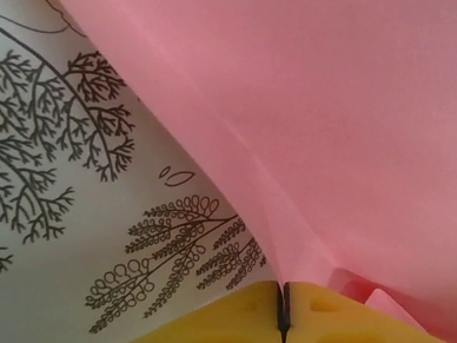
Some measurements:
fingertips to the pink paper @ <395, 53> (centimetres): 2.0 right, then 4.9 up, then 1.2 forward
